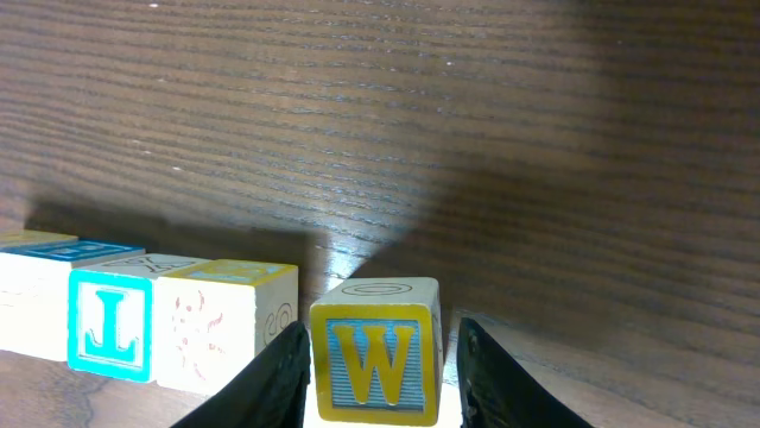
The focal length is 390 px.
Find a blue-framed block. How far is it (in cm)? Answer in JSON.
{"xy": [112, 352], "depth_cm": 10.7}
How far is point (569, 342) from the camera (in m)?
0.109
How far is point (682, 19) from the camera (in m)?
0.100
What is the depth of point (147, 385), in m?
0.142
